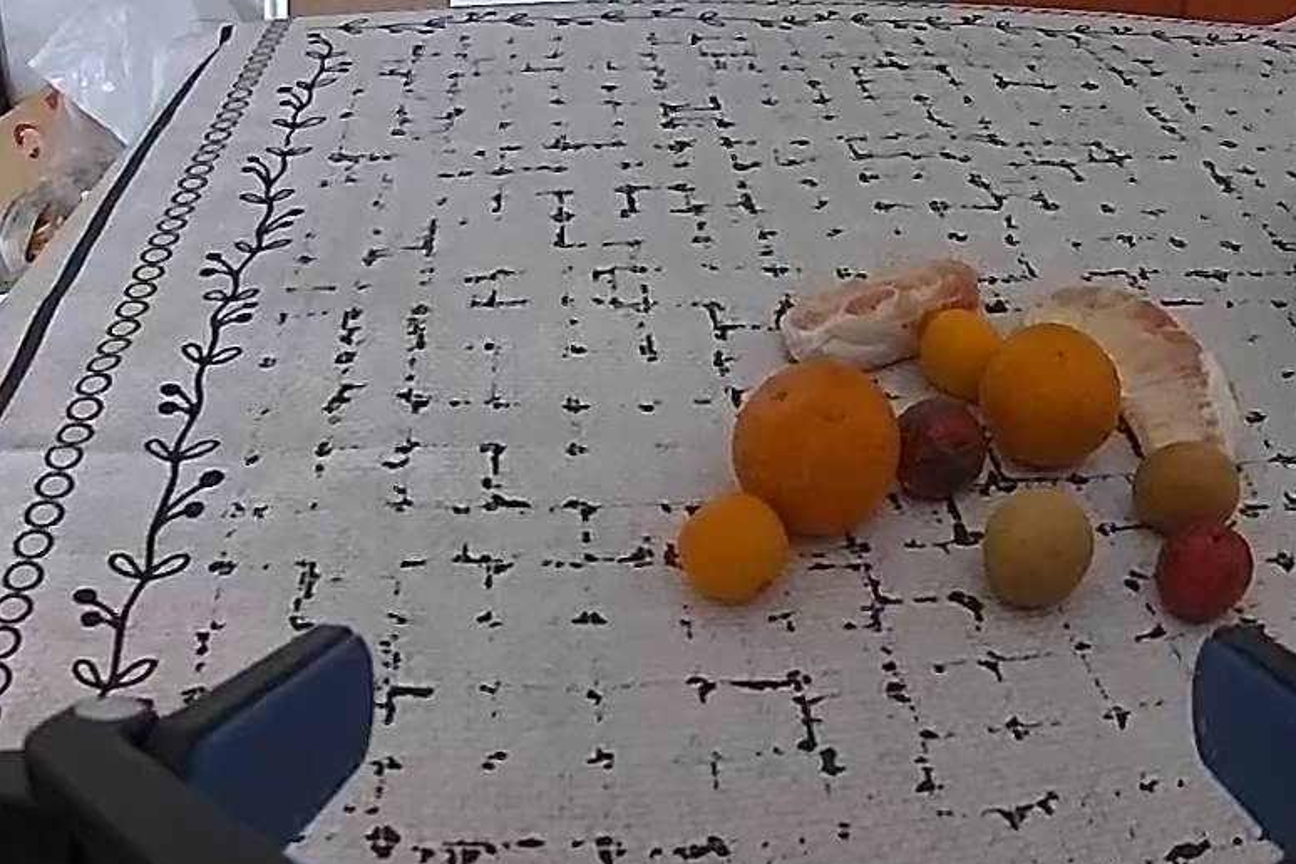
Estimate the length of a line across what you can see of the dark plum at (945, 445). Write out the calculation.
True size: about 2.6 cm
Endpoints: (945, 396), (945, 499)
Size in pixels = 499 - 396 = 103 px
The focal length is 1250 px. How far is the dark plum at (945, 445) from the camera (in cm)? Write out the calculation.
Depth = focal length * true size / size in pixels = 1250 * 2.6 / 103 = 31.6 cm
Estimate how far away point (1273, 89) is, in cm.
58.3
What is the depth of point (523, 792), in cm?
23.0
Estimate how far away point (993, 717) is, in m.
0.258
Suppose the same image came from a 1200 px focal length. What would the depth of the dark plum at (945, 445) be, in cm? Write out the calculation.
Depth = focal length * true size / size in pixels = 1200 * 2.6 / 103 = 30.3 cm
